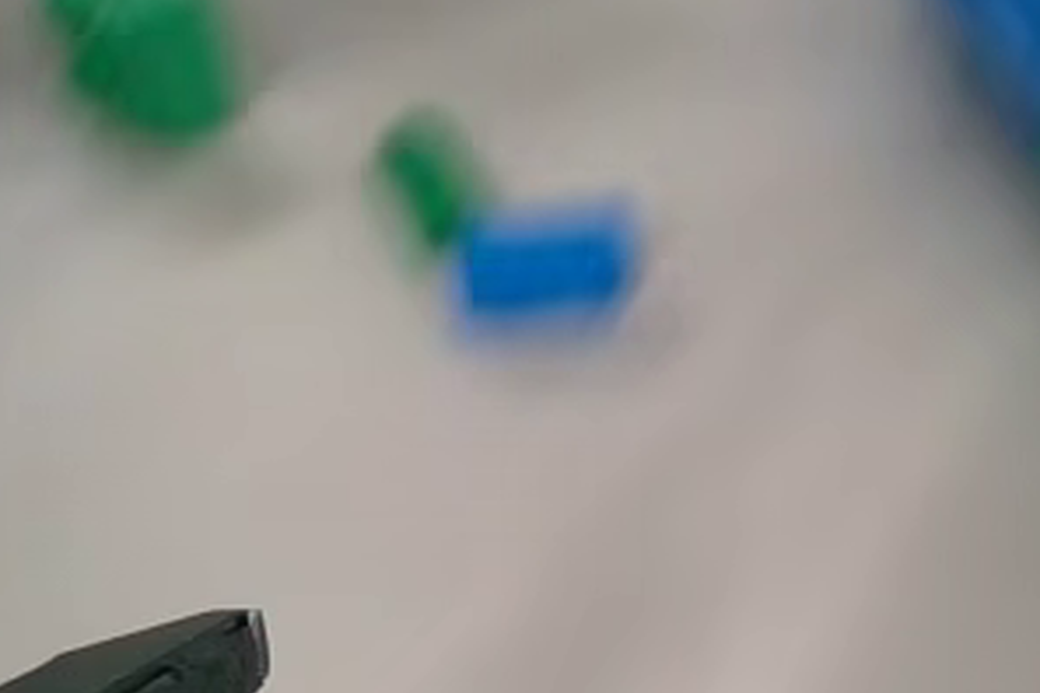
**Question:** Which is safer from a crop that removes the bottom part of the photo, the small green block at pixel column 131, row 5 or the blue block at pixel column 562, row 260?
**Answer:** the small green block

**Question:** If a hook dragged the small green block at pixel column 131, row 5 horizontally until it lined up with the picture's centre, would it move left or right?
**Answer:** right

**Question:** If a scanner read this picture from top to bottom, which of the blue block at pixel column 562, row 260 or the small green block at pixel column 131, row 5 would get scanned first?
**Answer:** the small green block

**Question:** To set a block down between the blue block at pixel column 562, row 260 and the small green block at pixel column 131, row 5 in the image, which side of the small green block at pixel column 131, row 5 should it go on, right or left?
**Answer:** right

